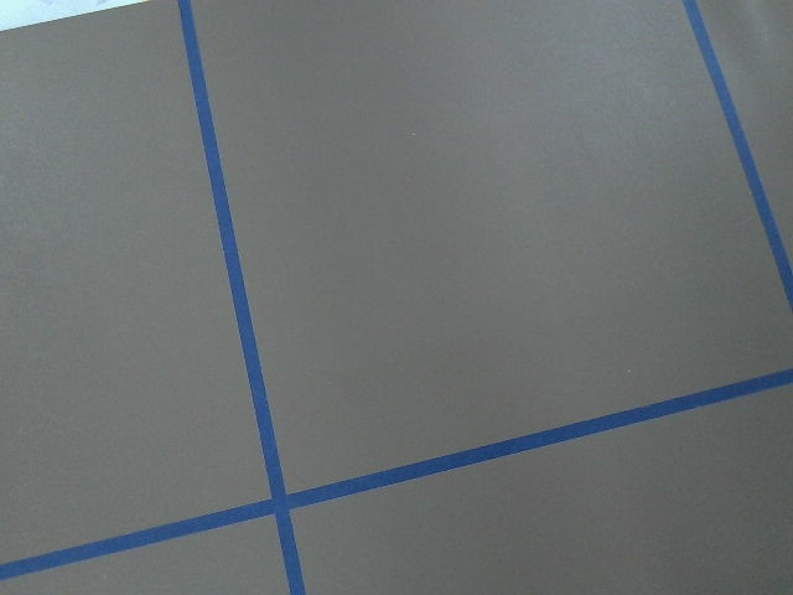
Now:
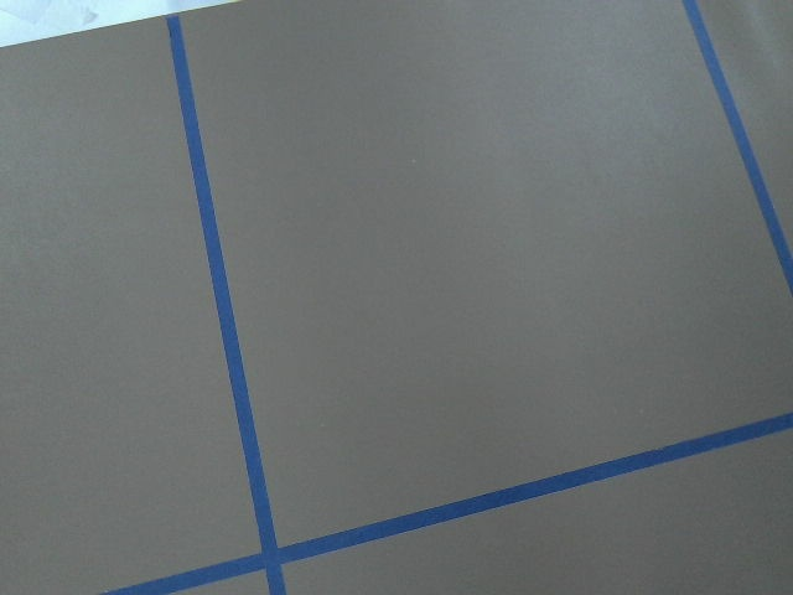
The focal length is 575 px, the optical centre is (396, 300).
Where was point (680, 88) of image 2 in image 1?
[672, 64]
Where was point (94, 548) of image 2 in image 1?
[115, 495]
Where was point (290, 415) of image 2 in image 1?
[298, 373]
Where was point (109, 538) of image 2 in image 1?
[129, 486]
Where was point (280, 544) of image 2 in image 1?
[289, 491]
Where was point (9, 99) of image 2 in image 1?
[30, 76]
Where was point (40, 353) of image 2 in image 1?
[63, 315]
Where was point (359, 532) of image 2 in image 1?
[363, 482]
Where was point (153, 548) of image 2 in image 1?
[170, 495]
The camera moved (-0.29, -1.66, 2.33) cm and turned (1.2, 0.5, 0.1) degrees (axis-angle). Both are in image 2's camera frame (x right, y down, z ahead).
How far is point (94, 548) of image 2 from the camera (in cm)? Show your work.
Same point in image 1: (115, 495)
Lens distortion: small
With the camera's turn undone = (115, 495) rotated by (-1.2, -0.5, -0.1) degrees = (107, 510)
Shift in y = 510 − 548 = -38 px
Pixels from centre = 510 − 300 = 210 px
Depth = (focal length × move down − pixels from centre × move ahead) ÷ shift = (575 × (-1.66) − 210 × 2.33) ÷ (-38) = (-954.5 − 489.3) ÷ (-38) = -1443.8 ÷ (-38) = 38.0 cm
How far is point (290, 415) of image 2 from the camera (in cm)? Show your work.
Same point in image 1: (298, 373)
Lens distortion: small
With the camera's turn undone = (298, 373) rotated by (-1.2, -0.5, -0.1) degrees = (293, 386)
Shift in y = 386 − 415 = -29 px
Pixels from centre = 386 − 300 = 86 px
Depth = (focal length × move down − pixels from centre × move ahead) ÷ shift = (575 × (-1.66) − 86 × 2.33) ÷ (-29) = (-954.5 − 200.38) ÷ (-29) = -1154.88 ÷ (-29) = 39.8 cm
